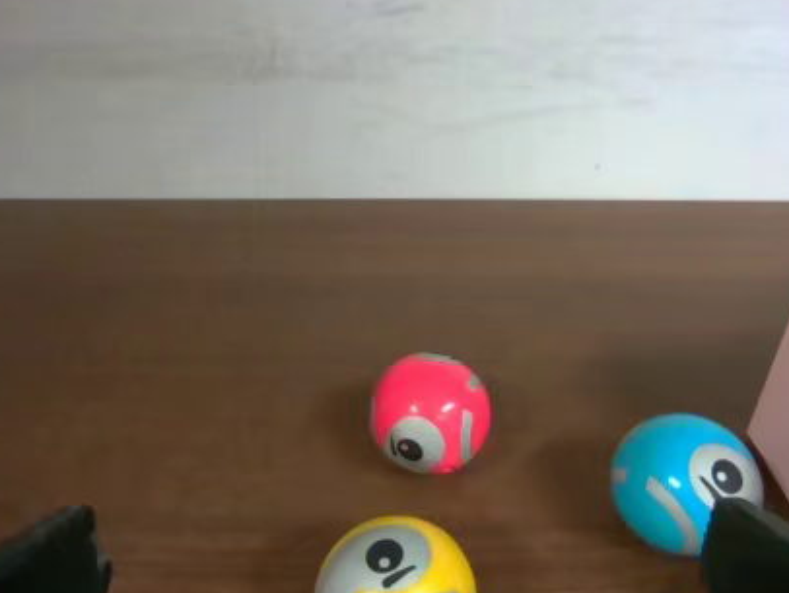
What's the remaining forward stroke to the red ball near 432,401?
17.2 cm.

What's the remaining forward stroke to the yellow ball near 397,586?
7.3 cm.

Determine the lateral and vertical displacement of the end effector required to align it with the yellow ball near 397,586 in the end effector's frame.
0.4 cm to the left, then 9.6 cm down.

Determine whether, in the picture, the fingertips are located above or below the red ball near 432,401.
Below.

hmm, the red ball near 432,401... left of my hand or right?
Right.

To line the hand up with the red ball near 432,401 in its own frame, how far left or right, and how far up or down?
1.0 cm to the right, then 9.2 cm down.

